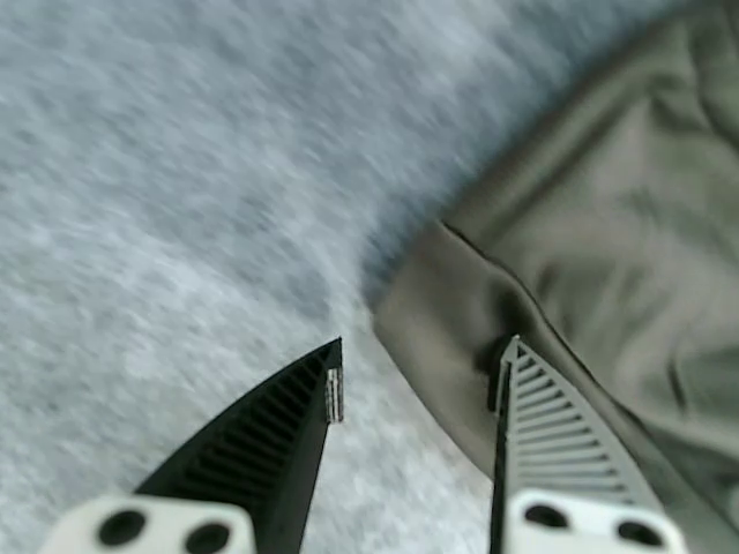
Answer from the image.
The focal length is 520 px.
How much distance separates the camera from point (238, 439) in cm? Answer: Close to 9.4 centimetres.
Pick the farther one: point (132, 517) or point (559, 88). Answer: Probably point (559, 88).
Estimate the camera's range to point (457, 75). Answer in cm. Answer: Around 10.6 centimetres.
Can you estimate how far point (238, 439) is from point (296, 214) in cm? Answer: Close to 5.0 centimetres.
